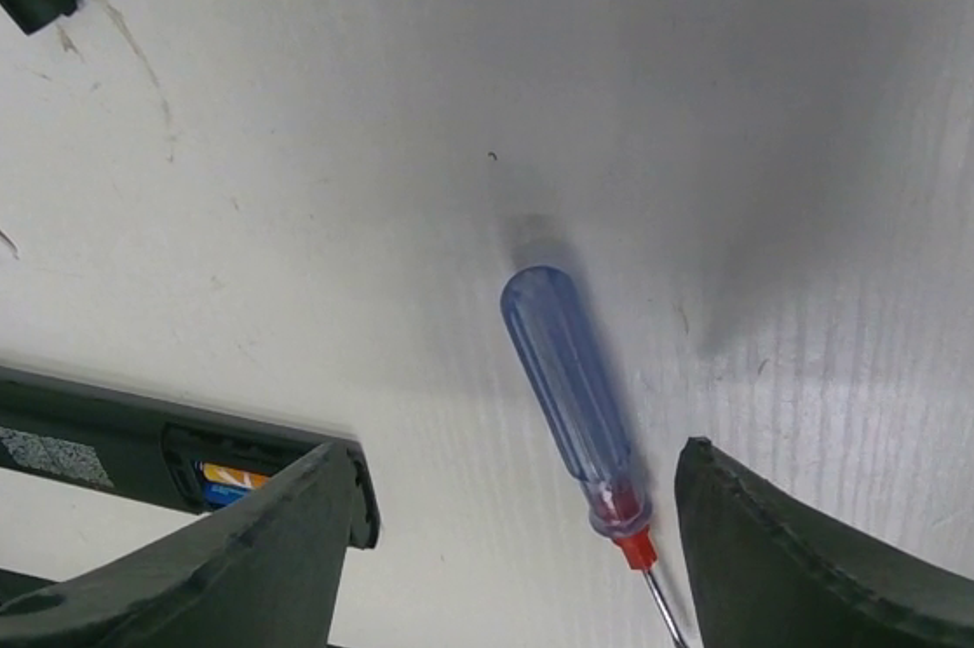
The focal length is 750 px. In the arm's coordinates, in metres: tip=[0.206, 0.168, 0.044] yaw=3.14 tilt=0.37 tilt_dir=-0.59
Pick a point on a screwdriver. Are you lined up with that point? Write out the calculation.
Screwdriver: at (547, 323)
Spot straight below the gripper: (541, 394)
Error right in the picture ≈ 0.001 m
Error up in the picture ≈ 0.018 m
Picture right, in the arm's axes = (cos(yaw), sin(yaw)) = (cos(3.14), sin(3.14)) = (-1.000, 0.002)
Picture up, in the arm's axes = (-sin(yaw), cos(yaw)) = (-0.002, -1.000)
Move = error right × picture right + error up × picture up = 0.001 × (-1.000, 0.002) + 0.018 × (-0.002, -1.000) = (-0.001, -0.018) m
New position = tip + move = (0.206, 0.168) + (-0.001, -0.018) = (0.205, 0.150) m
Length of the move = √((-0.001)² + (-0.018)²) = 0.018 m
Lined up (within 0.02 m)? 0.018 < 0.02, so yes
